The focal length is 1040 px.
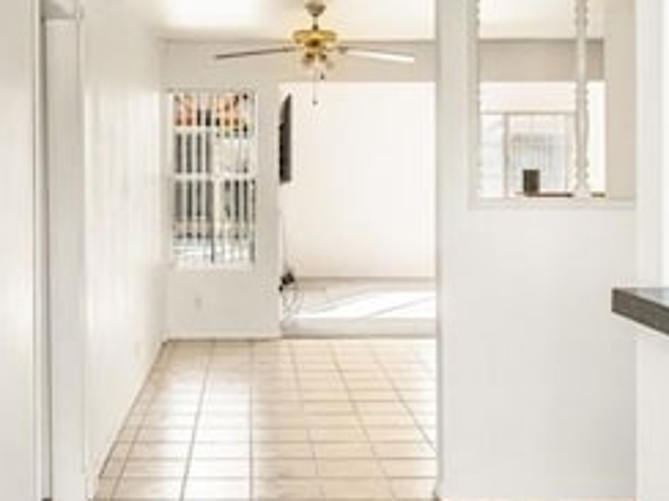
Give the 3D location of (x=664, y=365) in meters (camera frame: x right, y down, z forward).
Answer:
(0.51, 0.17, 1.69)

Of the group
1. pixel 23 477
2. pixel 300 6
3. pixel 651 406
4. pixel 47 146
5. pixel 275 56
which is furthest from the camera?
pixel 275 56

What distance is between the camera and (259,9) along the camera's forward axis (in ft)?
21.0

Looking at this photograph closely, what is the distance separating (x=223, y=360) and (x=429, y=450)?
249 cm

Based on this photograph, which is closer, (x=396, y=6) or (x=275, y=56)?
(x=396, y=6)

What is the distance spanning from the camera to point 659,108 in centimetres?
167

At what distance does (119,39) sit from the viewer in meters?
5.69

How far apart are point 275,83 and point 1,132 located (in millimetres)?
5345

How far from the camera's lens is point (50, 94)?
4.27 m

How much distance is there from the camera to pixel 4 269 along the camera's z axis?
2.98 meters

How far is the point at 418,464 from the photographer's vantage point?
5141mm

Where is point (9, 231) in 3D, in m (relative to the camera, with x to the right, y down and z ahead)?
(-0.98, -0.06, 3.06)

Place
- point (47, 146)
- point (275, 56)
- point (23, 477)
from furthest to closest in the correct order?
point (275, 56) → point (47, 146) → point (23, 477)

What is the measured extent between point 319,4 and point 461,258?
2251 millimetres

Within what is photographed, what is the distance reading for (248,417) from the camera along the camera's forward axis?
5.87 meters

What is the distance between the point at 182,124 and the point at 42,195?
13.0 feet

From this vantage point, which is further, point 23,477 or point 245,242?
point 245,242

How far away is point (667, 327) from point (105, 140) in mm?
3971

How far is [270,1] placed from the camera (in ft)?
19.9

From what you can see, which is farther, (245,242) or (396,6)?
(245,242)

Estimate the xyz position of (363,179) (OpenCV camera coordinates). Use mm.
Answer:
(316, -848, 12173)

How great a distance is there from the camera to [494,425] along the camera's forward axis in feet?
15.3

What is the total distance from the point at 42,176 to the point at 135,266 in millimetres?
2223
